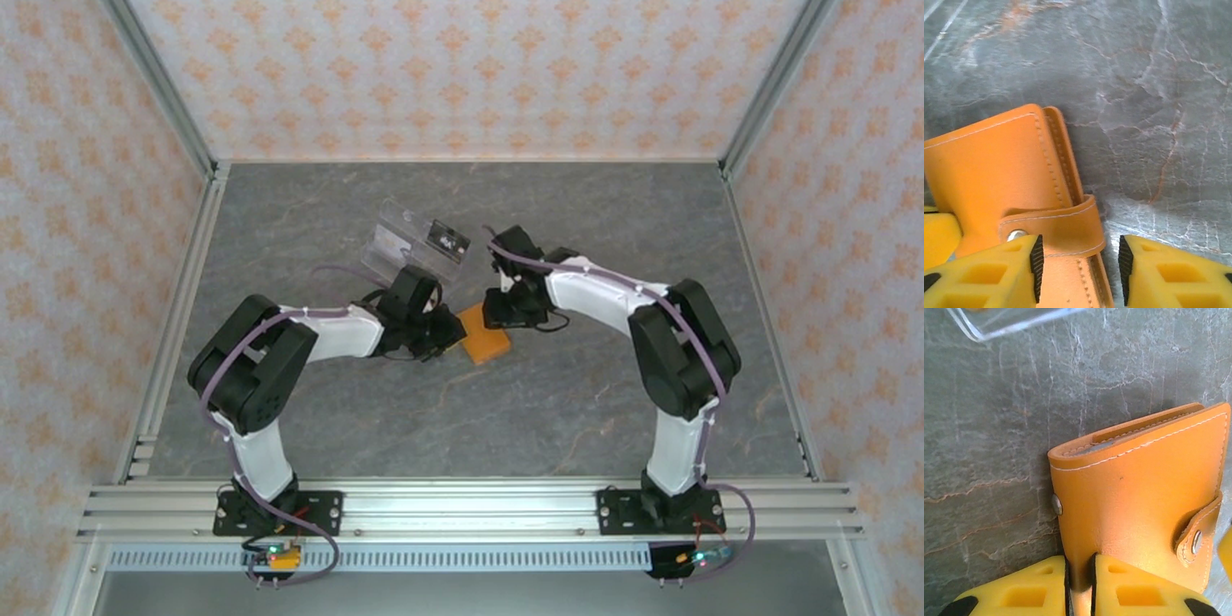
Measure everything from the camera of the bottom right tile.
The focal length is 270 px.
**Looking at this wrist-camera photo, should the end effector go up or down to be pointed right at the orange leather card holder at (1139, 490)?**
Up

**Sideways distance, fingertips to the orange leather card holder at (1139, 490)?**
Right by 19mm

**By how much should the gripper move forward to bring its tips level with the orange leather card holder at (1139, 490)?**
6mm

